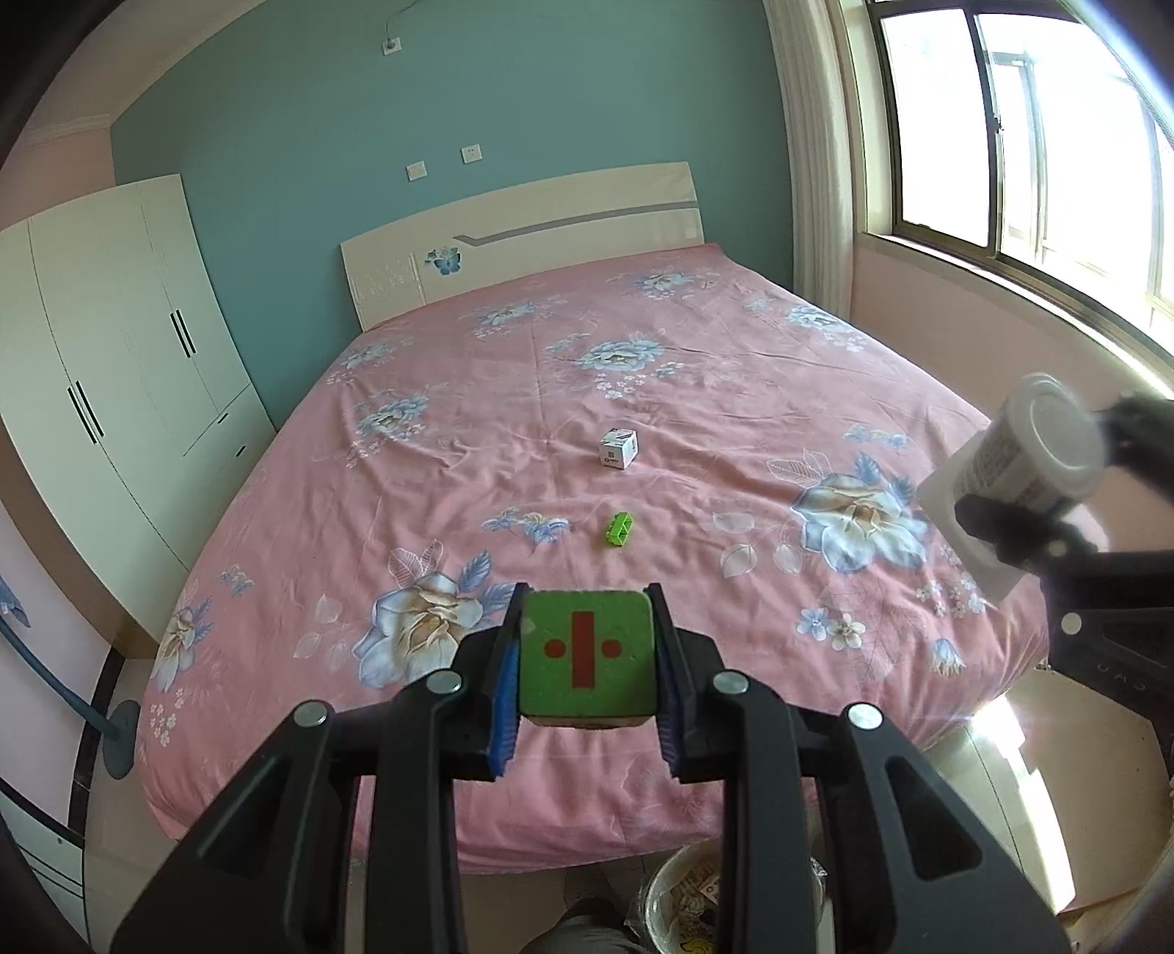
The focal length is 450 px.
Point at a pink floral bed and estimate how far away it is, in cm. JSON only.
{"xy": [442, 456], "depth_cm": 85.9}
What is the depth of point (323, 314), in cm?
199.7
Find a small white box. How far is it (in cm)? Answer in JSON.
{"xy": [618, 448], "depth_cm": 72.3}
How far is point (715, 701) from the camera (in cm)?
7.5
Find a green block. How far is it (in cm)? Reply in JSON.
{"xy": [587, 654], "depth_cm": 9.2}
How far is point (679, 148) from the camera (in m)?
1.740
